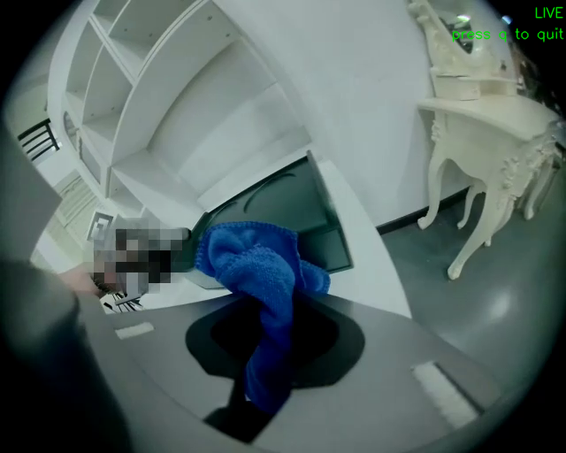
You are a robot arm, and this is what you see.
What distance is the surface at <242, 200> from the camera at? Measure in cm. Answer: 21.3
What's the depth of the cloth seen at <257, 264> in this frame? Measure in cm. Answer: 8.5
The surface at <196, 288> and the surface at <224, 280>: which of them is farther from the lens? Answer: surface at <196, 288>
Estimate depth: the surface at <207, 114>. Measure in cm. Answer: 42.4
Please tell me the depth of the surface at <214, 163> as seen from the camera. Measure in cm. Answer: 57.9
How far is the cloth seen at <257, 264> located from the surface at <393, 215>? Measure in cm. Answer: 98.2
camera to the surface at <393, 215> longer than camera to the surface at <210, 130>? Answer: yes
